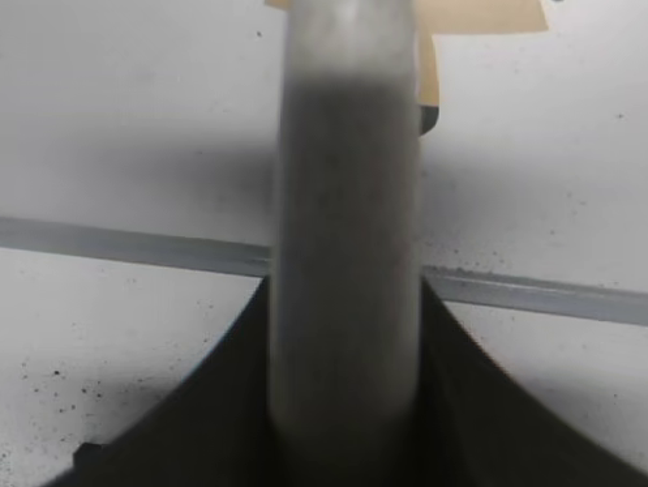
Looking at this photo, is the spot at (138, 359) farther from the camera than the spot at (640, 56)? (Y/N)
Y
In this picture, how far from the camera is the spot at (213, 17) (centimeters)?
14.1
Please compute the straight-line distance between the spot at (200, 132) and the spot at (640, 56). Answer in centimeters.
9.8
